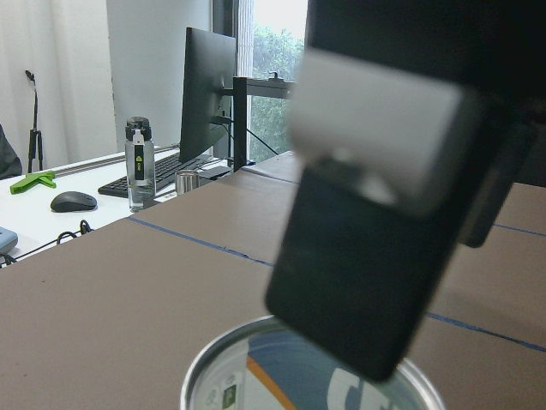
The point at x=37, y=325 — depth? The point at x=37, y=325 appears at a camera distance of 0.450 m.
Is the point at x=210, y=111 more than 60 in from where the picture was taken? no
